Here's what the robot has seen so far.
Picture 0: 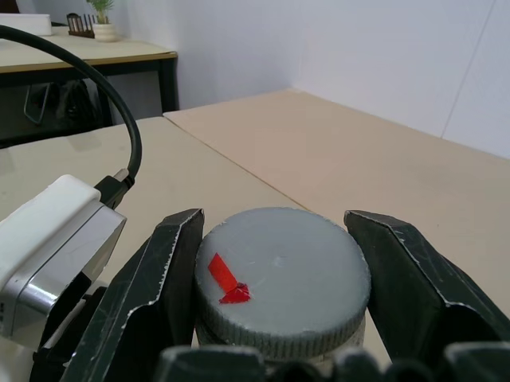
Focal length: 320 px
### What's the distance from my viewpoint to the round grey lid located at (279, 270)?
8 centimetres

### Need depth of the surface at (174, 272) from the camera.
6 centimetres

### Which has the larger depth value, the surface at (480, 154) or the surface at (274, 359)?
The surface at (480, 154)

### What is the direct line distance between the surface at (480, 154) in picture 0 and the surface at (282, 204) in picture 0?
41 centimetres

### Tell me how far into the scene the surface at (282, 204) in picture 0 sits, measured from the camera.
38 centimetres

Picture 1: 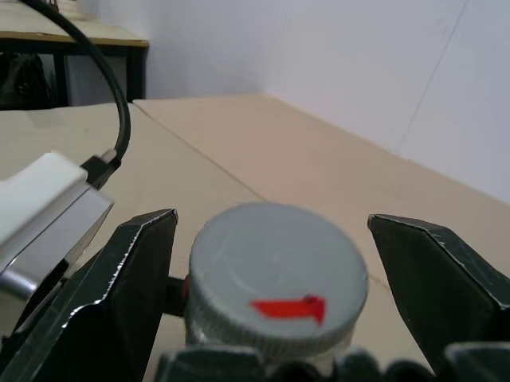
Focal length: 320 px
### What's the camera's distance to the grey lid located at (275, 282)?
7 centimetres

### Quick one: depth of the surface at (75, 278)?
6 centimetres

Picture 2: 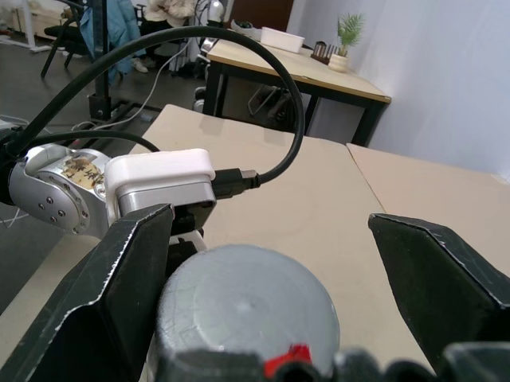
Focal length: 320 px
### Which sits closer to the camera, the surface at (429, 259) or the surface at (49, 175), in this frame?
The surface at (429, 259)

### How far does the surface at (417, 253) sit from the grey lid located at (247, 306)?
4 centimetres

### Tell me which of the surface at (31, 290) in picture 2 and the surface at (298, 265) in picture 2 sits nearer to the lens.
The surface at (298, 265) in picture 2

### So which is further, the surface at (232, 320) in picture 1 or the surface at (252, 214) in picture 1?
The surface at (252, 214) in picture 1

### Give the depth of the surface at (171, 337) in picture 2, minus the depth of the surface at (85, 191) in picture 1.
-5 centimetres

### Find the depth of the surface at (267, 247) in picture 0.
8 centimetres

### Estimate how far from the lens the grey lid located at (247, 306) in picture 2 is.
8 centimetres

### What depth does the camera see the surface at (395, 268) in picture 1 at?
8 centimetres

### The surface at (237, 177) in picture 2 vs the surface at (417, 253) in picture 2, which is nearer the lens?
The surface at (417, 253) in picture 2

